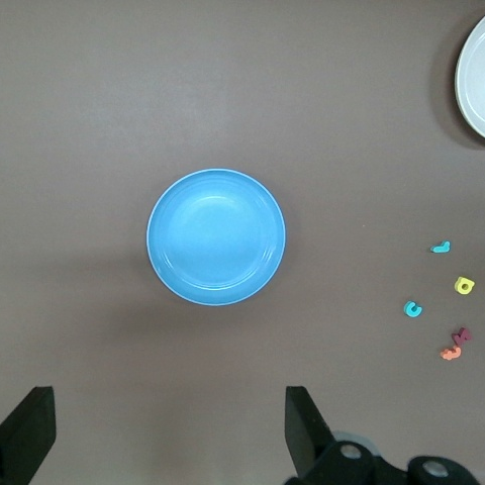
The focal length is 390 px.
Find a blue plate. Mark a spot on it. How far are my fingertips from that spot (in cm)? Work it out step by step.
Where the fingertips would meet: at (171, 394), depth ≈ 16.4 cm
Blue plate: at (216, 224), depth ≈ 57.1 cm
Ahead = object depth − fingertip depth = 57.1 − 16.4 = 40.7 cm
Right of the fingertips ≈ 4.0 cm
Down from the fingertips ≈ -9.4 cm
Total distance = √(ahead² + right² + down²) = √(40.7² + 4.0² + (-9.4)²) = 42.0 cm
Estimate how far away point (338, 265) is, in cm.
59.9
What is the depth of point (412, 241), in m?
0.60
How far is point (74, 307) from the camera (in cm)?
58.7
